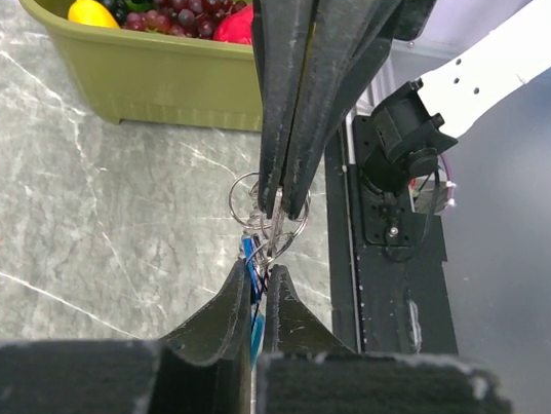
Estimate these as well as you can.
I need to know: is the point at 385,329 over 800 mm from the camera?
A. No
B. Yes
A
how far apart the point at 403,326 and the point at 412,150
A. 204 mm
B. 100 mm
A
Is the point at 88,33 nearer than 200 mm to the camera or not?
A. No
B. Yes
A
From where the camera stands, is the point at 148,334 or the point at 63,2 closer?
A. the point at 148,334
B. the point at 63,2
A
Depth estimate for the point at 403,326, please.
A. 228 mm
B. 464 mm
C. 111 mm
B
